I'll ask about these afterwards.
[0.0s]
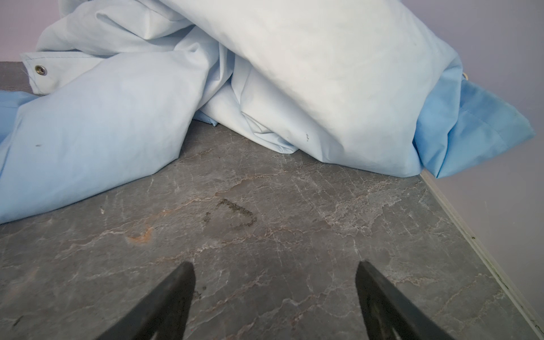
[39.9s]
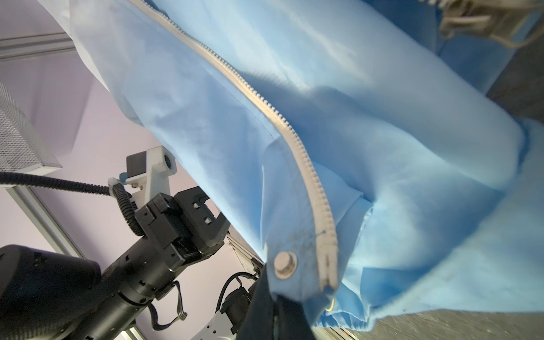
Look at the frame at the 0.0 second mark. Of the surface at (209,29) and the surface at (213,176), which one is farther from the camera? The surface at (213,176).
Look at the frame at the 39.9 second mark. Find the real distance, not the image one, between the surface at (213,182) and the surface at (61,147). 26.2 inches.
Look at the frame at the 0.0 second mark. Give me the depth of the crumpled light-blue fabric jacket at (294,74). 5.7 inches.
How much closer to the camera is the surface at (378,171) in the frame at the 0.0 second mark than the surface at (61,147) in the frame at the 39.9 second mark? 11.8 inches.
